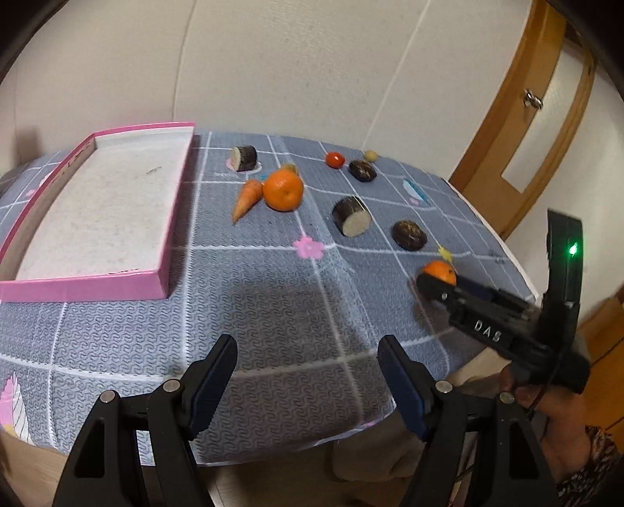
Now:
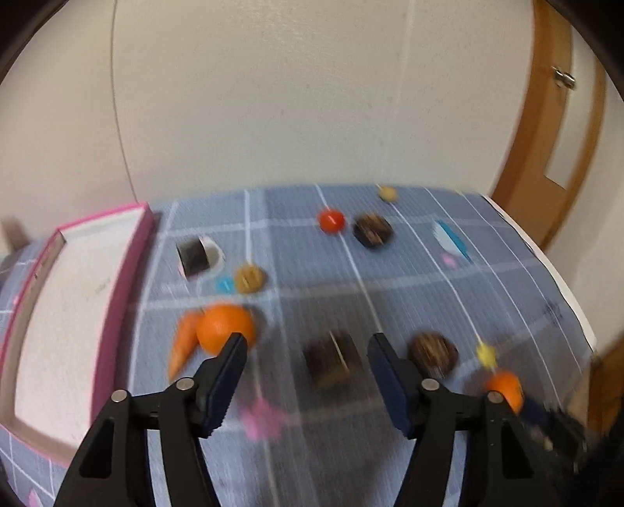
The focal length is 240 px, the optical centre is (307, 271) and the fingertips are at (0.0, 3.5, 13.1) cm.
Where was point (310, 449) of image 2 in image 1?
[346, 262]
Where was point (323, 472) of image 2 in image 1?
[358, 277]
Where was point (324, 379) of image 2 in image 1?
[349, 226]
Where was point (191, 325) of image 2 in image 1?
[256, 185]
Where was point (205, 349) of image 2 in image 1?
[268, 198]
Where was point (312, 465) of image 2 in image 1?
[349, 271]
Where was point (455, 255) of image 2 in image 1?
[418, 199]
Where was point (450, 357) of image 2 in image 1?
[422, 237]
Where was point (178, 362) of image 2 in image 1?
[244, 206]
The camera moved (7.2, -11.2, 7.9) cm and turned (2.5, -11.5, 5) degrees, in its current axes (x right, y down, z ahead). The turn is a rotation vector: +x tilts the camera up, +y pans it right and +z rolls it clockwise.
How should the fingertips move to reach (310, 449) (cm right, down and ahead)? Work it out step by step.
Match in image 1: (346, 262)
Lens distortion: too large to triangulate
Depth by eye ≈ 12.2 cm
Right of the camera ≈ 0.2 cm
Down from the camera ≈ 11.3 cm
From the fingertips = (right, down, depth) - fingertips = (0.2, 11.3, 12.2) - (0.0, 3.5, 13.1) = (0.2, 7.8, -0.9) cm
Between the fingers? no
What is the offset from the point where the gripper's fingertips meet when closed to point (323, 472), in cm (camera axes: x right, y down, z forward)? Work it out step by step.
Match in image 1: (358, 277)
Lens distortion: too large to triangulate
Depth by eye ≈ 11.1 cm
Right of the camera ≈ 1.0 cm
Down from the camera ≈ 12.5 cm
From the fingertips = (right, down, depth) - fingertips = (1.0, 12.5, 11.1) - (0.0, 3.5, 13.1) = (1.0, 9.0, -2.0) cm
Between the fingers? no
